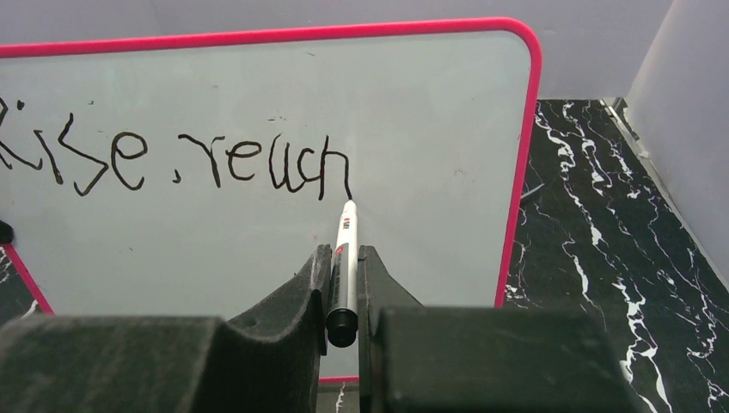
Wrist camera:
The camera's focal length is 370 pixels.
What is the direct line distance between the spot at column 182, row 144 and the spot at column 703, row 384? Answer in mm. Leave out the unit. 470
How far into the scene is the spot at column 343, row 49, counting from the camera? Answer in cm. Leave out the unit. 19.7
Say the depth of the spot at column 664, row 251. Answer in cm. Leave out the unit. 41.9
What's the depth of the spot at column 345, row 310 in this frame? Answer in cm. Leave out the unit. 9.4
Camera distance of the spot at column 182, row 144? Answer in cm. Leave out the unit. 23.0
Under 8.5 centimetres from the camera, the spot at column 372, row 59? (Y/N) N
